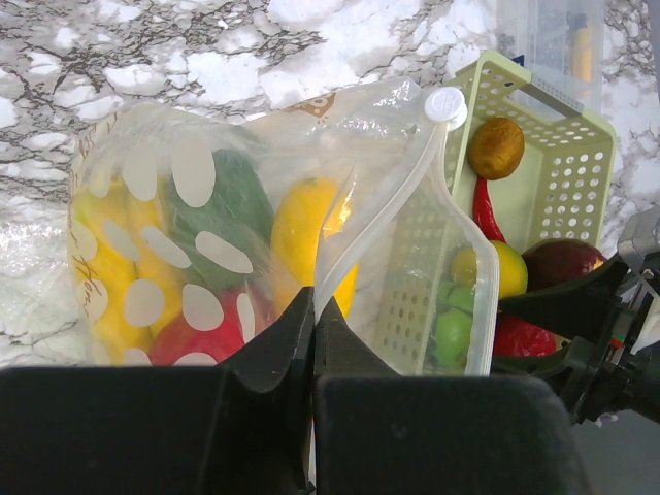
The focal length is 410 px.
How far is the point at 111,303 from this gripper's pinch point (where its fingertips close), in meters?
0.174

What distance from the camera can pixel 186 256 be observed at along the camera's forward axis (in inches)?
9.42

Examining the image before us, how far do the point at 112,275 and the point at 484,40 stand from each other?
444 mm

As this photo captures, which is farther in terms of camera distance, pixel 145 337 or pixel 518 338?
pixel 518 338

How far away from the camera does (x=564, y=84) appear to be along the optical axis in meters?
0.467

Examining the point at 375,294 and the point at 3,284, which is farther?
the point at 375,294

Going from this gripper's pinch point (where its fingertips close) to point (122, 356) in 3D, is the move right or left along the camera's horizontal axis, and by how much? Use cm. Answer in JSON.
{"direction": "left", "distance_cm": 12.9}

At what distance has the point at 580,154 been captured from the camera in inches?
17.87

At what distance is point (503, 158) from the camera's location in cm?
40.7

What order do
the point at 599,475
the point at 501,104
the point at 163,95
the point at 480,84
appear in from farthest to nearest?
the point at 599,475
the point at 501,104
the point at 480,84
the point at 163,95

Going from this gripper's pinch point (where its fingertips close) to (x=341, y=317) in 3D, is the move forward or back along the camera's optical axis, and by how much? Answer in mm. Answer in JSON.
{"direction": "back", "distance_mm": 34}

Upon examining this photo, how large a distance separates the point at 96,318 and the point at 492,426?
0.295 meters

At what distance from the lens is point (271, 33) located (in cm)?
34.0

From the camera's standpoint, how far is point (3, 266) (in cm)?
26.5

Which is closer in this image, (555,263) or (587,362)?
(587,362)

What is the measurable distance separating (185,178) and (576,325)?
1.067 ft

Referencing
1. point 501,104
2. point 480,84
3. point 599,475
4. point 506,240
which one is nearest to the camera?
point 480,84

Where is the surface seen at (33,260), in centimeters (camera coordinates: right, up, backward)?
(-20.4, -0.5, -27.2)

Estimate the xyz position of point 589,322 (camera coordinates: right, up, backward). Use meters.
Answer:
(0.209, -0.057, -0.325)

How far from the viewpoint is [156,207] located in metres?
0.245

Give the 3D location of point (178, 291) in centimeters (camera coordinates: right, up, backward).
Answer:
(-9.2, -2.3, -24.0)

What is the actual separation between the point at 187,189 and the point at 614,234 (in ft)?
1.955

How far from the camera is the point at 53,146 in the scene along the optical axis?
0.275m

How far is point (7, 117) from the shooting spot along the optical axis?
263 mm

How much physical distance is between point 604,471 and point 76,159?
0.751m

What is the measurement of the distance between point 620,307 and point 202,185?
0.273 m

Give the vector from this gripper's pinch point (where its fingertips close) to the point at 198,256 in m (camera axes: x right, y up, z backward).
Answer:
(-0.073, 0.016, -0.088)
